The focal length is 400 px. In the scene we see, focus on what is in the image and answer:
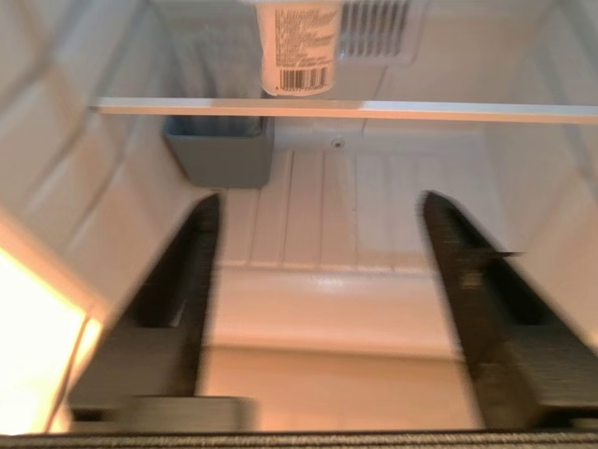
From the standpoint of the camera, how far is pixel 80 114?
23.8 centimetres

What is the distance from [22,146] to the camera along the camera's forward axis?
0.200 meters

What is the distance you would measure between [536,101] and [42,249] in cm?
34.0

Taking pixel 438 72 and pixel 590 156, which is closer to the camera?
pixel 590 156

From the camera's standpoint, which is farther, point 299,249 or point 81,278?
point 299,249

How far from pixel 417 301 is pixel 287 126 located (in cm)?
21.9

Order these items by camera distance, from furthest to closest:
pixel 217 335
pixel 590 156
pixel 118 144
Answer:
pixel 217 335 > pixel 118 144 > pixel 590 156

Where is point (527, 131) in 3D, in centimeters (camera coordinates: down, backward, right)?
(-7.0, -30.8, 17.3)

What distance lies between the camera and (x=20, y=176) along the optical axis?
200 millimetres

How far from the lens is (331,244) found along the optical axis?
0.364 metres

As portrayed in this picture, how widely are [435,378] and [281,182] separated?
0.739 feet

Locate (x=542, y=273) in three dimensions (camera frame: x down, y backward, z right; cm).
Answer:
(3.5, -29.3, 17.4)

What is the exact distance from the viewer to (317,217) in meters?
0.378

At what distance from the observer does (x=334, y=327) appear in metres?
0.327

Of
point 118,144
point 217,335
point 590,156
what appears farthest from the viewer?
point 217,335

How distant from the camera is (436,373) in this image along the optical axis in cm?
35.1

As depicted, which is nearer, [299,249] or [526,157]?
[526,157]

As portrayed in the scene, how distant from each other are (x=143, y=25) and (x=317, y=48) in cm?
14.8

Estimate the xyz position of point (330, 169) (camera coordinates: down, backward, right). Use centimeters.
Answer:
(-5.5, -40.6, 3.1)

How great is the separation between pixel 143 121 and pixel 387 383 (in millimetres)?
293

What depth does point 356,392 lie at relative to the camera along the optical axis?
345 millimetres

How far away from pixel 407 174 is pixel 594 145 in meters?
0.177

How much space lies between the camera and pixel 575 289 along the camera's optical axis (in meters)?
0.256
